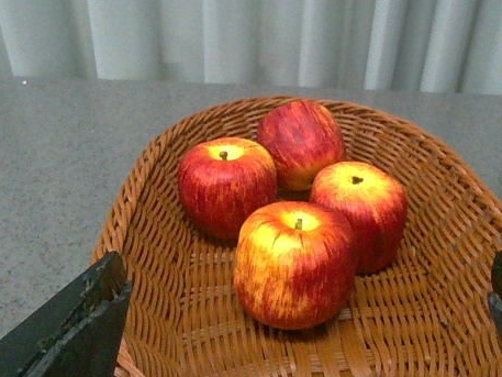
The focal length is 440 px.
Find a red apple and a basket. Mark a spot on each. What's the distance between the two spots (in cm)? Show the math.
Red apple: at (229, 173), depth ≈ 29.3 cm
Basket: at (411, 352), depth ≈ 24.4 cm
Offset across the image ≈ 14.5 cm
Depth offset = 29.3 - 24.4 = 4.9 cm
Total distance = sqrt(offset across the image^2 + depth offset^2) = sqrt(14.5^2 + 4.9^2) = 15.3 cm
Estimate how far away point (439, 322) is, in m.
0.26
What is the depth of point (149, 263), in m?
0.26
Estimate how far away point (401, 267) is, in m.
0.30
